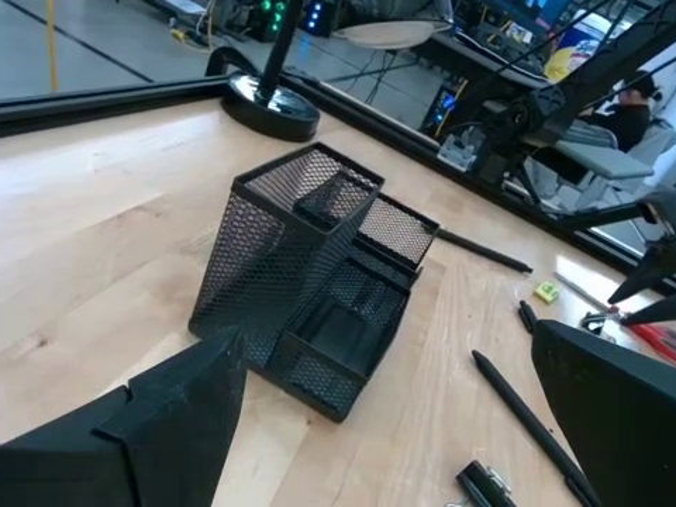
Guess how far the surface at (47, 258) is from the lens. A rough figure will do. I'd say 262 mm.
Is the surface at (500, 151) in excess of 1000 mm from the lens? No
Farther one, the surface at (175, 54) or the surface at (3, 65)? The surface at (175, 54) is the more distant one.
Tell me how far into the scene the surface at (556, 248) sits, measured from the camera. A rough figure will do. The surface at (556, 248) sits about 634 mm away.
